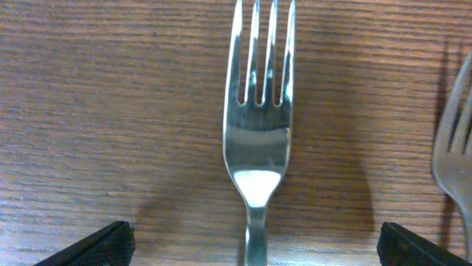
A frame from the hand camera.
The in-plane displacement between the gripper axis and the fork located at column 461, row 156 amounts to 86 millimetres to the right and 21 millimetres up.
